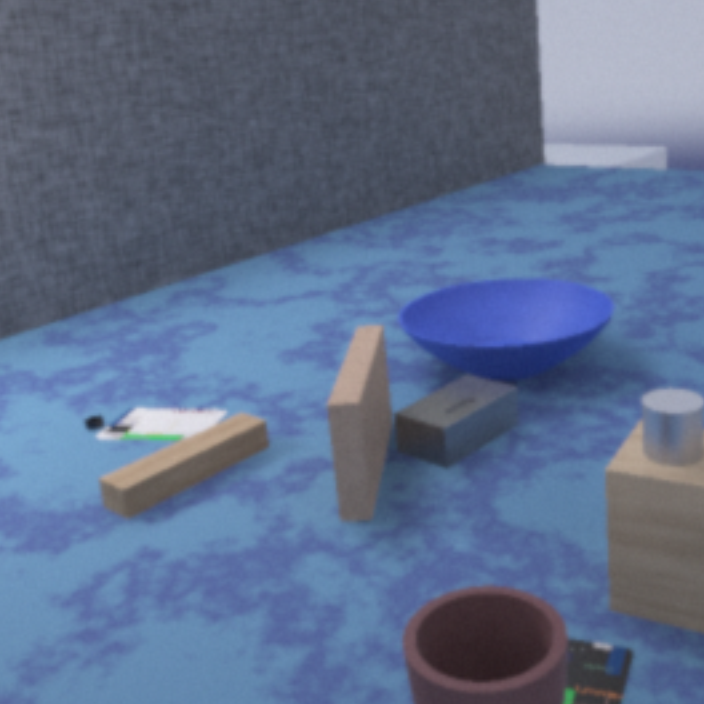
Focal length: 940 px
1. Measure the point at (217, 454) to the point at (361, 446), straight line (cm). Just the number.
14
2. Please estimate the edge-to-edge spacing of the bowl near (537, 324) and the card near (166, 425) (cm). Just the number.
15
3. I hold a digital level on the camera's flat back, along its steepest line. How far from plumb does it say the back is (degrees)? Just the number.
20
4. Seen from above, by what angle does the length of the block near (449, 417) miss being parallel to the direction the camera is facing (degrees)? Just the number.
48
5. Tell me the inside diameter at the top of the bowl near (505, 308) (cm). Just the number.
17
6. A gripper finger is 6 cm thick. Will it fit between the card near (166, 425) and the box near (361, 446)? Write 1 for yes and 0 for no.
1
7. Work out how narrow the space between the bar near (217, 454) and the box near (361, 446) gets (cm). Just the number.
7
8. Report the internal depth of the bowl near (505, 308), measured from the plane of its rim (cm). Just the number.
4
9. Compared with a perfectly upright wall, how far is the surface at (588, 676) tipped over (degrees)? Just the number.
90
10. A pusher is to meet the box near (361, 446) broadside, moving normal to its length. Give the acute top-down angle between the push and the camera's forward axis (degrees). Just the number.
82
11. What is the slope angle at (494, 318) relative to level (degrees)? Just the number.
39
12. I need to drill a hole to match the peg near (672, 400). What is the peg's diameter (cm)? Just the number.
3
